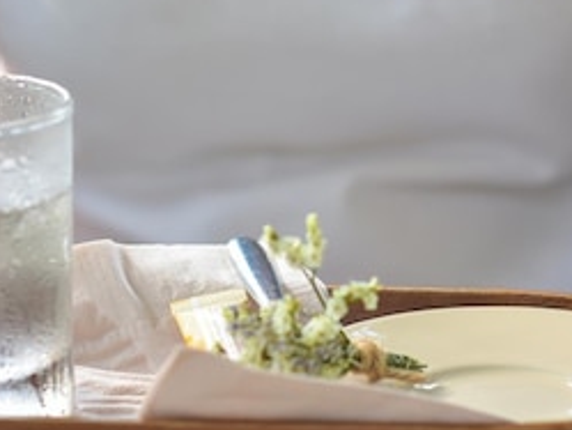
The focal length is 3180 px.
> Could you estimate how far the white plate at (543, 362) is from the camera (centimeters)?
91.6 centimeters
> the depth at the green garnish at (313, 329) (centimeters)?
87.2 centimeters
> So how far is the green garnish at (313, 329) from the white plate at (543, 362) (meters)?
0.080 meters
